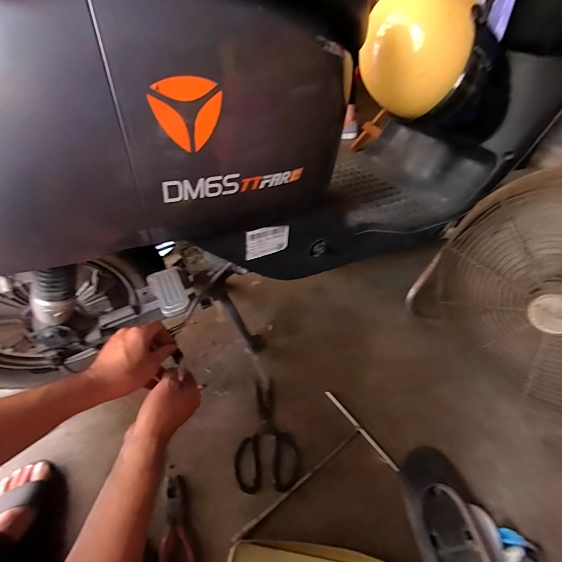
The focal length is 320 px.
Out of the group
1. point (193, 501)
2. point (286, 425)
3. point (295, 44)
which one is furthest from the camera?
point (286, 425)

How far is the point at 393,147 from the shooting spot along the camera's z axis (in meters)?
0.943

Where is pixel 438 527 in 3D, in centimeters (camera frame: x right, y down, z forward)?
(26.2, 41.0, 53.7)

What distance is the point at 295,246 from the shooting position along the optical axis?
614 mm

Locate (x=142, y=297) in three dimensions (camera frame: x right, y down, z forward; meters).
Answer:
(-0.232, 0.028, 0.541)

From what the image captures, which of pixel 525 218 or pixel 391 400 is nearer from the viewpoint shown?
pixel 525 218

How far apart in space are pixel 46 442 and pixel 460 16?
43.27 inches

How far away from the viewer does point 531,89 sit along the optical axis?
67.6 cm

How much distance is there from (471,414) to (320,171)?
0.588 meters

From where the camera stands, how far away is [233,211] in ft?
1.500

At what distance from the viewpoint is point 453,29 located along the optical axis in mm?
559

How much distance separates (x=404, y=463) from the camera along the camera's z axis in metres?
0.623

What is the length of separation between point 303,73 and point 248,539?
0.787 meters

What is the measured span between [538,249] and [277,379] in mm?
563

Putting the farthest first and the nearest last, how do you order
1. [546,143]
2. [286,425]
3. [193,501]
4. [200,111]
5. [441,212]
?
[546,143] → [441,212] → [286,425] → [193,501] → [200,111]

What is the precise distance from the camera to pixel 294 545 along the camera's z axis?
1.764 ft

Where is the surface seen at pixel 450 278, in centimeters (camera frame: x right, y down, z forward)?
(36.3, -0.5, 69.1)

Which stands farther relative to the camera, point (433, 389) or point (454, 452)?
point (433, 389)

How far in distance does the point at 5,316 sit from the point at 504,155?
1029 mm

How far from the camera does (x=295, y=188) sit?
49.7 cm

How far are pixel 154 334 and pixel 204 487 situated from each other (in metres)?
0.336

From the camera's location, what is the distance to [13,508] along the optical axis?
53.2cm

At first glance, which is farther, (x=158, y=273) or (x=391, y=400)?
(x=391, y=400)
